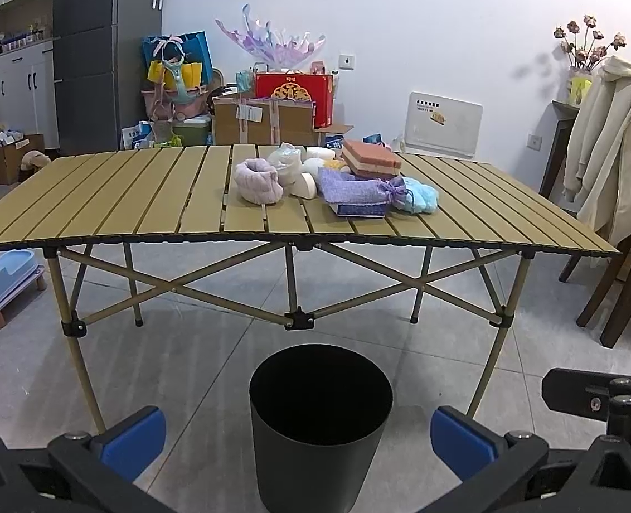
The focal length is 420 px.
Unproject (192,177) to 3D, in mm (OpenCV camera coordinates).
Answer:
(-228, -153, 752)

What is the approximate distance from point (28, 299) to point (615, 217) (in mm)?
1943

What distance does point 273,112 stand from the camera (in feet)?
6.221

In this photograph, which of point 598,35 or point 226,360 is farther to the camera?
point 598,35

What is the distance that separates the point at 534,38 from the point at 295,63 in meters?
1.413

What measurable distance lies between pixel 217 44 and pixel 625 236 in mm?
2363

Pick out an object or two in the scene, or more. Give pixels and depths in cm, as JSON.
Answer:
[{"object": "pink fuzzy roll", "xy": [257, 188], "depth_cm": 60.8}, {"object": "lavender pouch", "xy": [360, 195], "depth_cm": 58.2}, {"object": "pink-and-cream sponge block", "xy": [372, 159], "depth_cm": 61.8}, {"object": "black bin", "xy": [321, 432], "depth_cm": 76.0}, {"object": "light blue plush", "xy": [419, 198], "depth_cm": 64.4}, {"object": "worktop", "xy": [134, 203], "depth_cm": 61.6}]

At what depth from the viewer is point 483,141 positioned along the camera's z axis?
2.290m

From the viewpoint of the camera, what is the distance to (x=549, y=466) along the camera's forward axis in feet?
0.249

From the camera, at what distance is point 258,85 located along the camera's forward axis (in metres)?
2.029

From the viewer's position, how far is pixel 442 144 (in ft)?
7.714

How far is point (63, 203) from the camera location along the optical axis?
24.37 inches

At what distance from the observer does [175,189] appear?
2.252ft

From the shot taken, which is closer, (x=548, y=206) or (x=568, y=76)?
(x=548, y=206)

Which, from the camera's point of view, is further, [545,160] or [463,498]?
[545,160]

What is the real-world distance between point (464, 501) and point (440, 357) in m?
1.104

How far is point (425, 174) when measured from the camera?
0.891 meters

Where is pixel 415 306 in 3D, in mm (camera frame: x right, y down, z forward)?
(299, 146, 1214)
